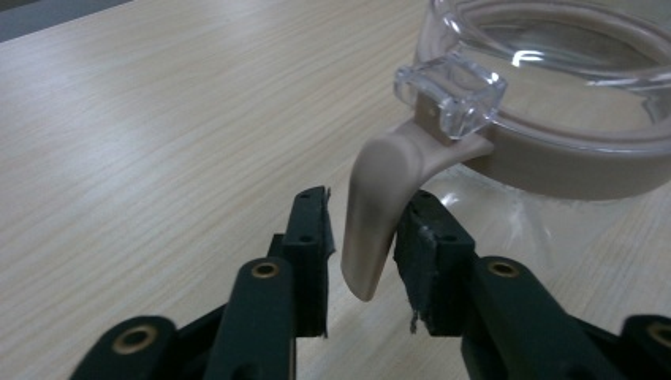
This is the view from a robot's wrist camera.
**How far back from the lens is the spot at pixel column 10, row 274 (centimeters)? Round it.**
16

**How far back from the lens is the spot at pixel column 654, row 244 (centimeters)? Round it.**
16

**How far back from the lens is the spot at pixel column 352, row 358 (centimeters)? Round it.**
13

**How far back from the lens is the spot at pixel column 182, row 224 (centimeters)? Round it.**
18

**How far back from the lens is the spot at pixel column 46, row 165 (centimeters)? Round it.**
20

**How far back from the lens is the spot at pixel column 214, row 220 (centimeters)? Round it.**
18

